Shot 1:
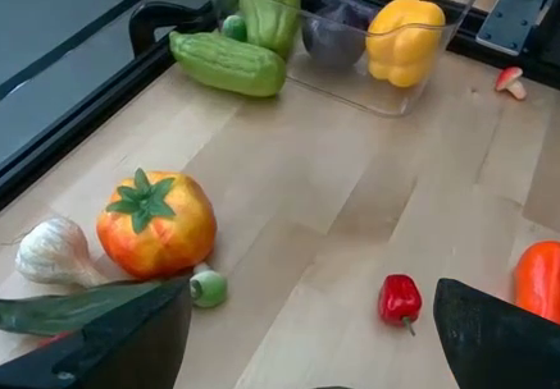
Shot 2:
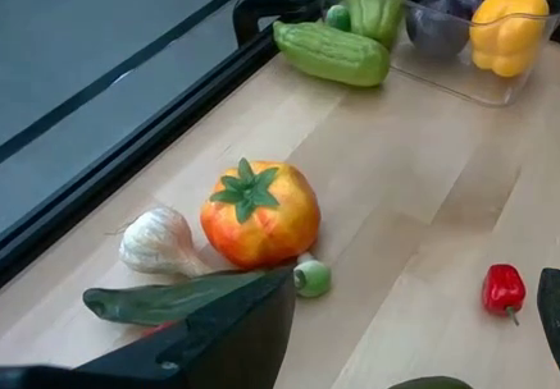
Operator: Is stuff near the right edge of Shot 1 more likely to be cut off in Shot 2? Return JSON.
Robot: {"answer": "yes"}
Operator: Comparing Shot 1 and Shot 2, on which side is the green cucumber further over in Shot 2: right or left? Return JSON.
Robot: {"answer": "right"}
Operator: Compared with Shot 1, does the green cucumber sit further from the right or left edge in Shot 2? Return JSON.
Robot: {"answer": "left"}
